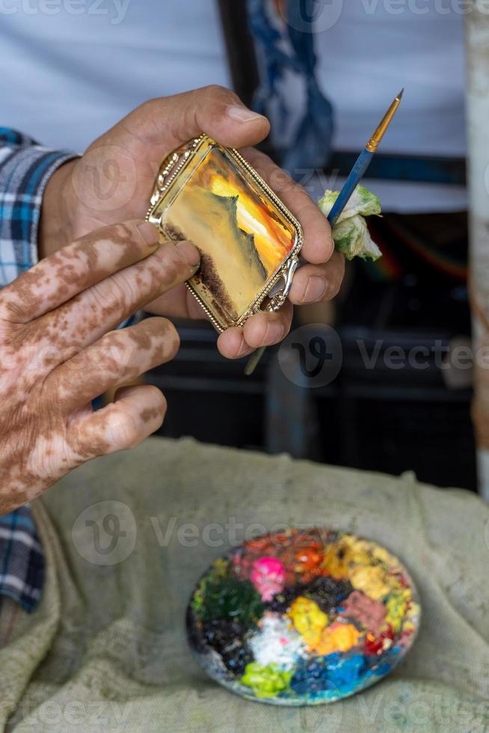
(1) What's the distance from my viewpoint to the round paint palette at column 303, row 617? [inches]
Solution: about 26.3 in
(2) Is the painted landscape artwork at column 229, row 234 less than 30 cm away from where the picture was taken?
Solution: no
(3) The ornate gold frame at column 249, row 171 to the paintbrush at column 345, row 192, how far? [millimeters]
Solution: about 58 mm
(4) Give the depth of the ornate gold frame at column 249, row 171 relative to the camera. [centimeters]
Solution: about 62.4 cm
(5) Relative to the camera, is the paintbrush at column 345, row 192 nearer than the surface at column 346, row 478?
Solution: yes
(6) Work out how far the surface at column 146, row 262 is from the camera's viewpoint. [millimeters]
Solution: about 603 mm
